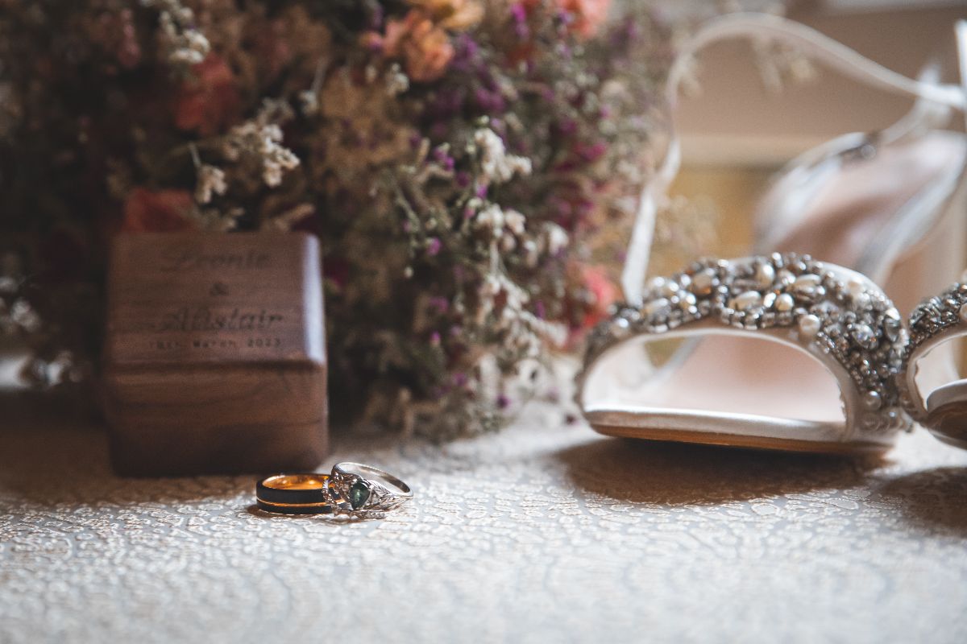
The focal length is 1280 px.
How much is the width of the engraved wooden box located at (216, 354)? (in cm) A rough figure will do.
6
What is the length of the wooden box lid located at (214, 300) at its widest or tallest, whichever is longer? (in cm) A rough figure will do.
6
How long does the wedding ring located at (366, 489) measure from end to end? (in cm) A rough figure will do.
2
